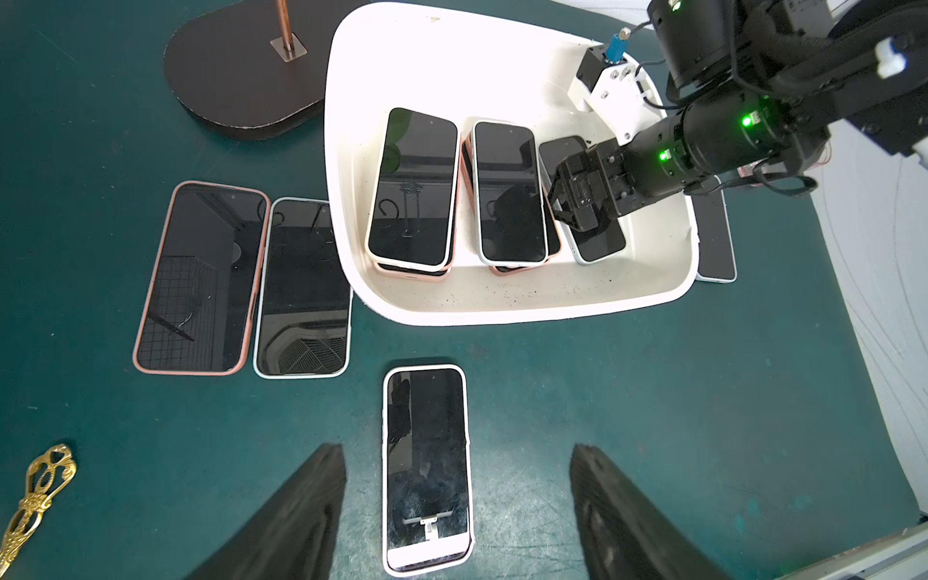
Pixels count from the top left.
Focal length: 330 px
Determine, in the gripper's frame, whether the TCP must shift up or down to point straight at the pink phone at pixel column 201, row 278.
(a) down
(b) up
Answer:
(a)
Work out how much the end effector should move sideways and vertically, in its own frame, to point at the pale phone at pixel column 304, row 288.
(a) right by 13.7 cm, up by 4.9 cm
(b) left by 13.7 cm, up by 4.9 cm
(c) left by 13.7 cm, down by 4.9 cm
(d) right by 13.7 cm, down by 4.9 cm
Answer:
(c)
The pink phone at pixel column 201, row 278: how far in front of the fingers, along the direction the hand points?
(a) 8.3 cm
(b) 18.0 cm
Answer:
(b)
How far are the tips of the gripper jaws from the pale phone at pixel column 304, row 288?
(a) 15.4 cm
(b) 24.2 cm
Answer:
(b)
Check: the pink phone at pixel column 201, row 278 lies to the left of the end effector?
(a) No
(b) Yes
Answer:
(b)
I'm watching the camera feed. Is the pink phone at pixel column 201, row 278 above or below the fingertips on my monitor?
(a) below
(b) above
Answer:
(b)
